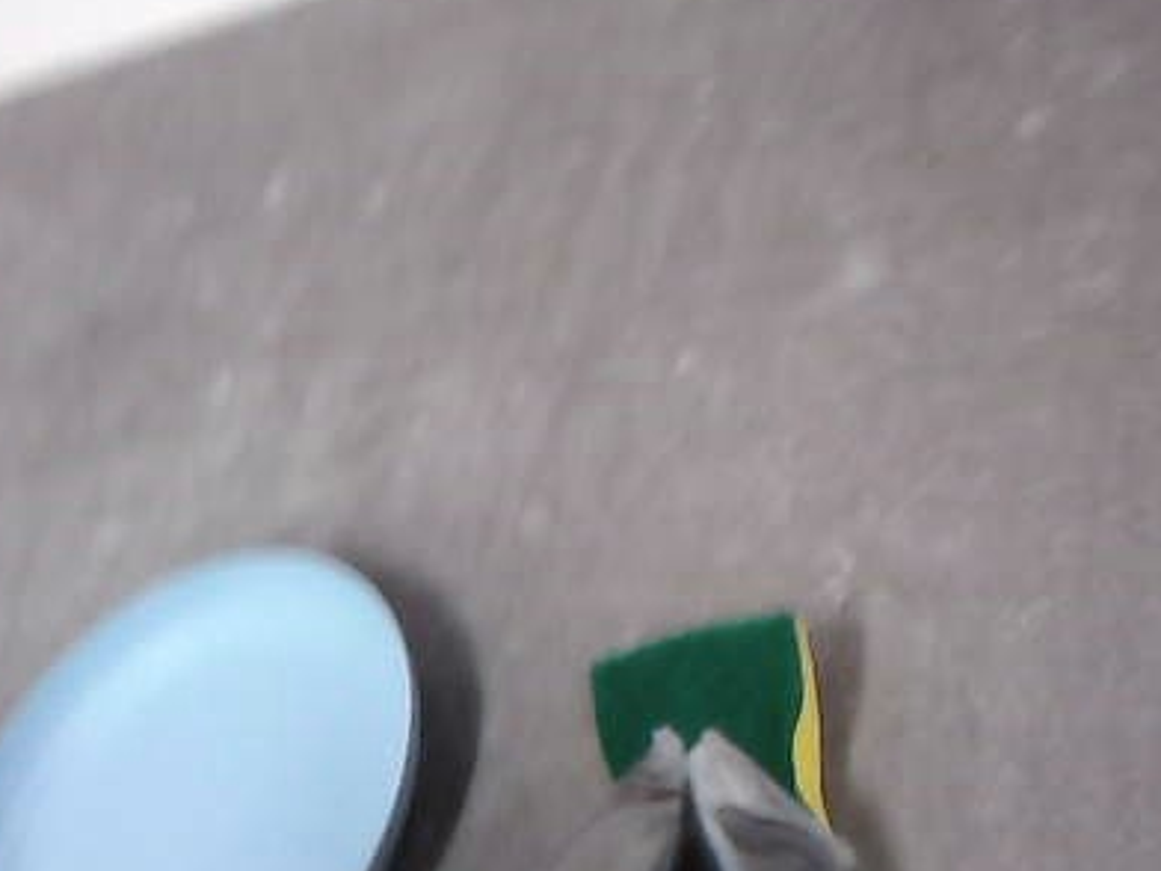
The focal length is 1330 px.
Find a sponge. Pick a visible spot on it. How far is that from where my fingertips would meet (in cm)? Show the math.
Where the fingertips would meet: pixel (688, 778), depth ≈ 13.4 cm
Sponge: pixel (741, 673), depth ≈ 38.7 cm
Forward = object depth - fingertip depth = 38.7 - 13.4 = 25.3 cm
Right of the fingertips ≈ 1.5 cm
Down from the fingertips ≈ 1.9 cm
Straight-line distance = √(forward² + right² + down²) = √(25.3² + 1.5² + 1.9²) = 25.4 cm
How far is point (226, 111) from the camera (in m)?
0.804
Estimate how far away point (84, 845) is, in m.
0.491
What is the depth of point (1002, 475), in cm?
42.9
